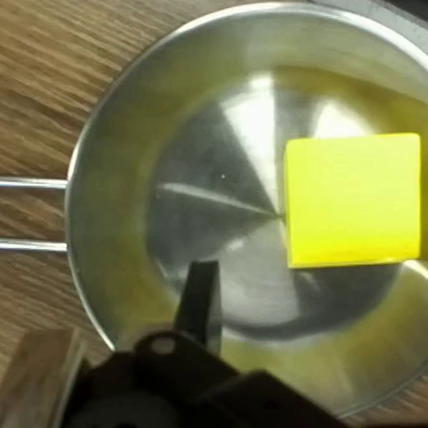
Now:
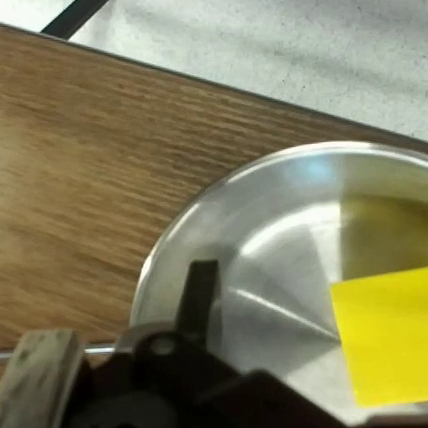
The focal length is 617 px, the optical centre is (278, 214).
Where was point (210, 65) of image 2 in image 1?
hidden
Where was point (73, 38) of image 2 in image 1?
out of view
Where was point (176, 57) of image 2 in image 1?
out of view
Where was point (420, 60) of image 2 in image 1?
hidden
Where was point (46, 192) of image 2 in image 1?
out of view
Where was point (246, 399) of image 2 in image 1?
on the gripper
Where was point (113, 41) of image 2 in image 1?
out of view
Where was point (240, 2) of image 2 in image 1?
out of view
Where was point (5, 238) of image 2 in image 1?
out of view
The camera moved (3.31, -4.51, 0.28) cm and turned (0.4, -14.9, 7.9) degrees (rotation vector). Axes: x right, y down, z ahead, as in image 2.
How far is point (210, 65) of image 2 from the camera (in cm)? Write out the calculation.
Match in image 1: hidden, so can't triangulate
Depth ≈ 91.0 cm
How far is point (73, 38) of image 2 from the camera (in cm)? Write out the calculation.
Match in image 1: out of view, so can't triangulate
Depth ≈ 93.3 cm
